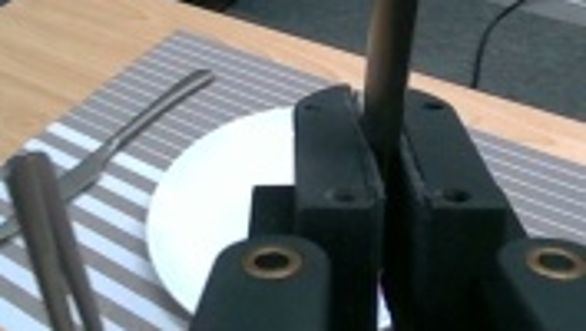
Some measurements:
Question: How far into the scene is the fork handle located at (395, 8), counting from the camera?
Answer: Approx. 8.2 cm

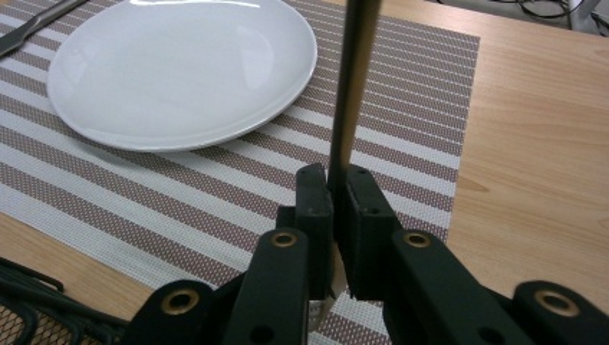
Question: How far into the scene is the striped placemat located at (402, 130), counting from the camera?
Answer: Approx. 22.2 cm

